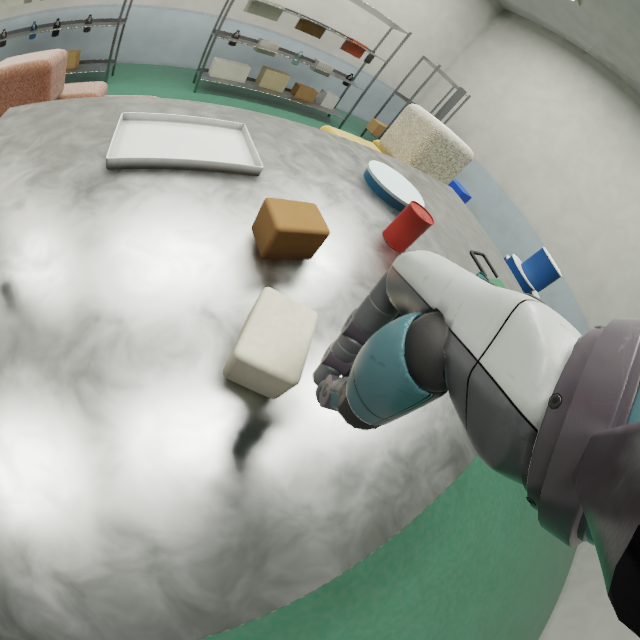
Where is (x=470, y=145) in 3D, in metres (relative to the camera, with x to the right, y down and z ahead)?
(2.721, -3.155, 3.871)

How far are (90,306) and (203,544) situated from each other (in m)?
0.24

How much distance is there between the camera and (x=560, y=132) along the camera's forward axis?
249.9 centimetres

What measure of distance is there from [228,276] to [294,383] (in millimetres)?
158

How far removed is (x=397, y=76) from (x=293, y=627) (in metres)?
6.83

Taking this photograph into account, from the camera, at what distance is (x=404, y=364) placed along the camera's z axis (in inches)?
3.76

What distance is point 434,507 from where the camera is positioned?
123.9 cm

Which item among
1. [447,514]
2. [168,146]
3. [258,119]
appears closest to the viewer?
[168,146]

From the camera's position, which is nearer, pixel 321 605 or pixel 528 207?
pixel 321 605

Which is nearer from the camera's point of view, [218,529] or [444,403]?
[218,529]

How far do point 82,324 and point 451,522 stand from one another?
1878 millimetres

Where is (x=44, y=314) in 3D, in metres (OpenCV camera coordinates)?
(-0.266, -0.005, 0.177)

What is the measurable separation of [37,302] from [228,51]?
184.56 inches

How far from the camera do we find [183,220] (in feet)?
1.03

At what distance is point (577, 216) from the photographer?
8.842ft

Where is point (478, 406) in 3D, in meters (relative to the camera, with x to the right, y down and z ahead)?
(0.044, 0.024, 0.067)

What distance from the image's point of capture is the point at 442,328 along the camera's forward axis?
0.292 feet

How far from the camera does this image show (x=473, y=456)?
1.199 ft

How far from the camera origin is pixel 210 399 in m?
0.23

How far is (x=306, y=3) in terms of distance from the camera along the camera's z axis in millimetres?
2141

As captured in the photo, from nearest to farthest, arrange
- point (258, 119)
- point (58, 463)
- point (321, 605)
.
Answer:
point (58, 463)
point (258, 119)
point (321, 605)

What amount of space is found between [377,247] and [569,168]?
15.583ft

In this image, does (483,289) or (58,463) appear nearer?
(483,289)
